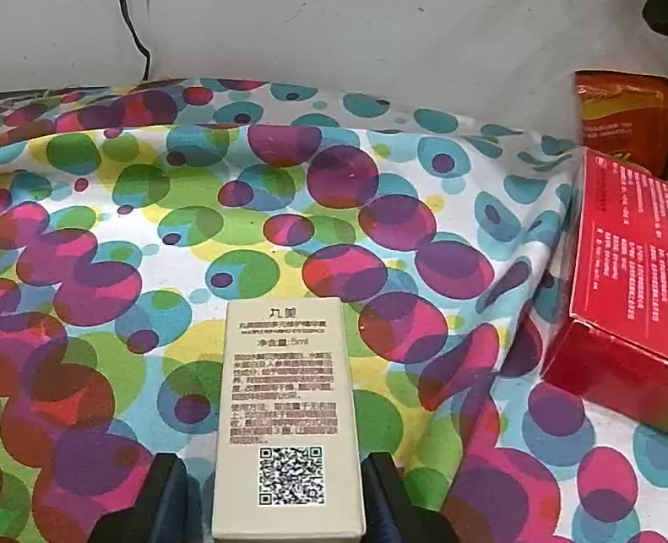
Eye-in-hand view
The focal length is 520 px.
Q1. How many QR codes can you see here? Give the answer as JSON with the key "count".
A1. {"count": 1}

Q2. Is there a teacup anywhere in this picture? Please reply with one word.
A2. No

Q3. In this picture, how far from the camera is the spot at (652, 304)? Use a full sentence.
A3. The z-distance from the camera to the spot at (652, 304) is 5.5 inches.

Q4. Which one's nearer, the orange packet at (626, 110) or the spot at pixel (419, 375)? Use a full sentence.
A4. Of the orange packet at (626, 110) and the spot at pixel (419, 375), the camera is closer to the spot at pixel (419, 375).

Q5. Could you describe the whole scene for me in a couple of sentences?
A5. A small beige box with printed text stands between two dark gripper fingers, in front of a white cloth covered in colourful overlapping dots. On the right there is a red box with white writing, with a shiny orange-red packet behind it. The background is a plain pale surface with a thin dark line, perhaps a cable, at the top left.

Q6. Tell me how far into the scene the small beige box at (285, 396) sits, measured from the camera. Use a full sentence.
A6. The small beige box at (285, 396) is at a depth of 4.2 inches.

